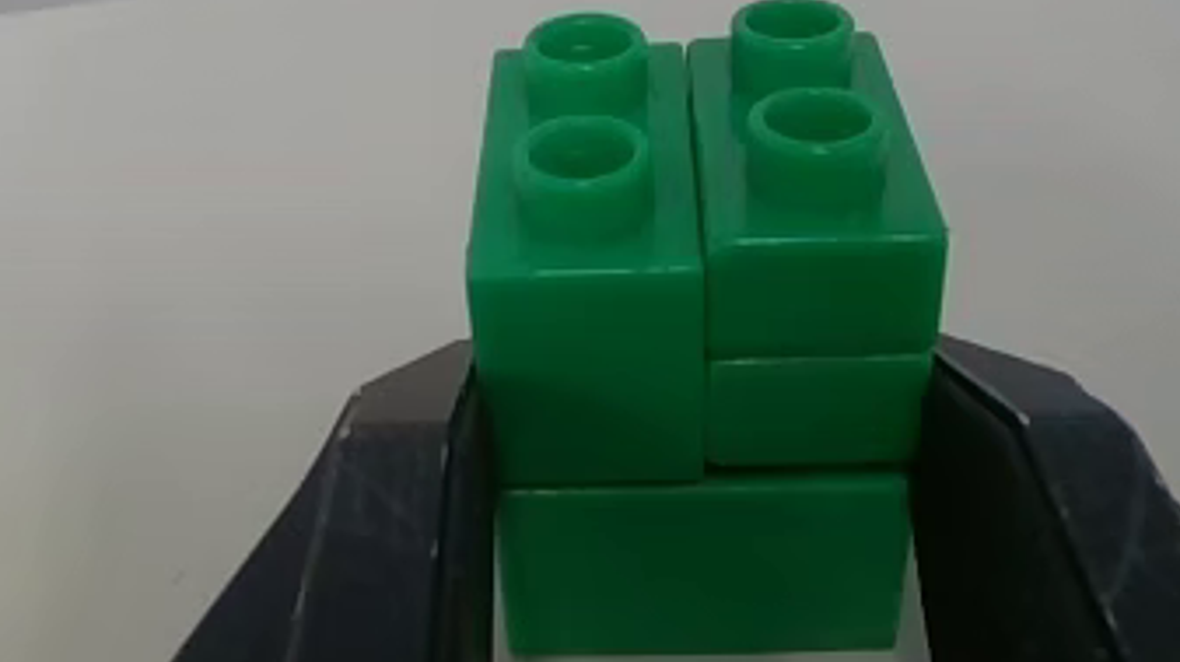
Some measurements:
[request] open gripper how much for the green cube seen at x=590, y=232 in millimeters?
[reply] about 15 millimetres
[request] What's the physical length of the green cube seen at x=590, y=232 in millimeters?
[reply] about 35 millimetres
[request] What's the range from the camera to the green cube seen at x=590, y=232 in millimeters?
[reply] about 89 millimetres
